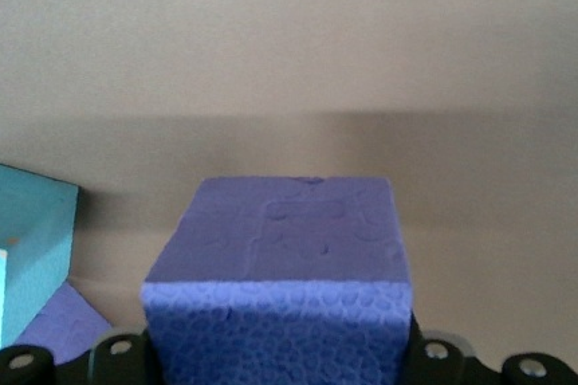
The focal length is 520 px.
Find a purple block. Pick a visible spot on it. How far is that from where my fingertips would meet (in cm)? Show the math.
Where the fingertips would meet: at (292, 317), depth ≈ 16.4 cm
Purple block: at (276, 295), depth ≈ 11.5 cm
Forward = object depth - fingertip depth = 11.5 - 16.4 = -4.9 cm
Right of the fingertips ≈ 0.0 cm
Down from the fingertips ≈ -2.4 cm
Straight-line distance = √(forward² + right² + down²) = √((-4.9)² + 0.0² + (-2.4)²) = 5.5 cm
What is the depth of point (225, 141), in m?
0.251
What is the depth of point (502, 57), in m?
0.231
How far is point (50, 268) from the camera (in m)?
0.256
